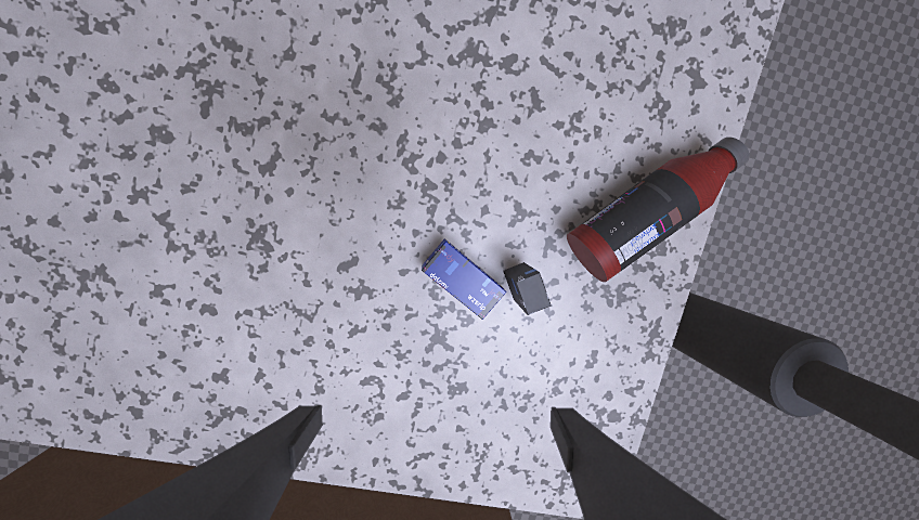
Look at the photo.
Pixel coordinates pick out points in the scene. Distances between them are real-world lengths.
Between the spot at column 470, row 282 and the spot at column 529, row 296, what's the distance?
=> 0.05m.
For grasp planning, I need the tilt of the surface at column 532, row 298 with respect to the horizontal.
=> 0 deg.
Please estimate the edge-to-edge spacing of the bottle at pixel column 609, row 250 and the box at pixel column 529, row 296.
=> 0.05m.
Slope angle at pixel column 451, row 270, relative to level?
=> 0 deg.
